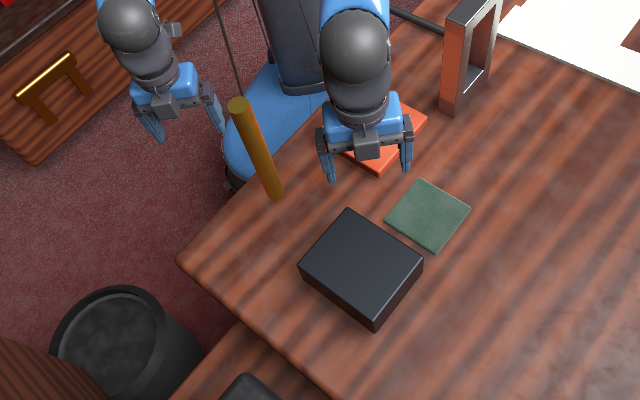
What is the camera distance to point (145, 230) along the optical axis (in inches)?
69.44

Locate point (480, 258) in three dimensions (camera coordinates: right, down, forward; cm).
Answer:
(23.8, 8.7, 77.6)

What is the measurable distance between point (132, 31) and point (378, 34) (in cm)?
32.7

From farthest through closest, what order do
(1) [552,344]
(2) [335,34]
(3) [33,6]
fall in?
1. (3) [33,6]
2. (1) [552,344]
3. (2) [335,34]

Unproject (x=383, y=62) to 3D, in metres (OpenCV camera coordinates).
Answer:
(0.065, -0.140, 0.534)

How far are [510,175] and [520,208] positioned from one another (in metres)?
0.061

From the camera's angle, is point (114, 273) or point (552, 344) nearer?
point (552, 344)

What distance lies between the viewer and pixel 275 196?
749mm

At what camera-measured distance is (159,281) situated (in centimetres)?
166.3

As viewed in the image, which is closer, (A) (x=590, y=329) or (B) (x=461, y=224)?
(A) (x=590, y=329)

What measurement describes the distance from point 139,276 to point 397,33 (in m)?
1.139

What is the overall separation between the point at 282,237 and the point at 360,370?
0.241m

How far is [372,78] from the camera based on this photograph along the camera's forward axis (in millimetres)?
548

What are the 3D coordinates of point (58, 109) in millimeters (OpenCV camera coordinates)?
(-922, -319, 1844)

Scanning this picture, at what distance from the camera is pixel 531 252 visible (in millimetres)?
769

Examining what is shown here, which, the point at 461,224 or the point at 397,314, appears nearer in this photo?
the point at 397,314

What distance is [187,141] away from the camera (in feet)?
6.322

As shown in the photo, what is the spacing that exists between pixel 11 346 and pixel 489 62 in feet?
3.300

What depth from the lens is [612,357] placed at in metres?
0.685

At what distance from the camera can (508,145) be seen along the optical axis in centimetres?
86.3

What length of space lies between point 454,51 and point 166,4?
1513 mm

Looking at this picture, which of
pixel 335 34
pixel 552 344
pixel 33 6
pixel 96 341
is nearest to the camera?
pixel 335 34

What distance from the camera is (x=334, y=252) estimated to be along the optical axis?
749 mm
